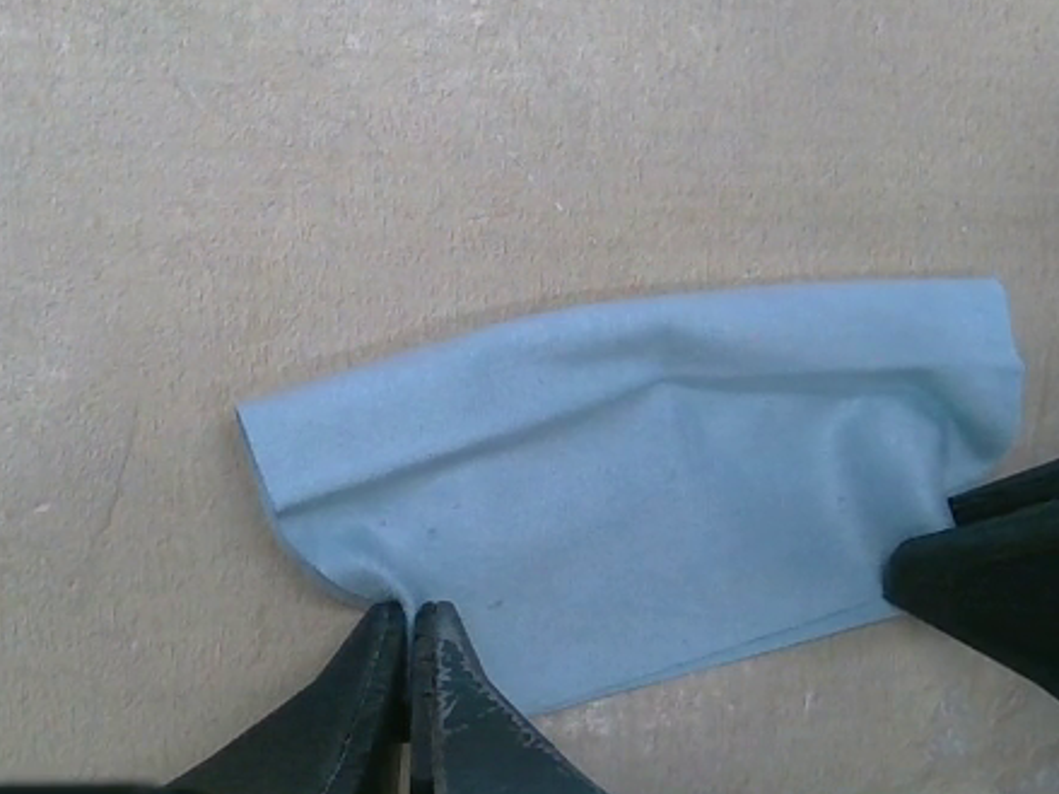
Side to side, the width of the light-blue cloth near 657,488 is about 7 cm.
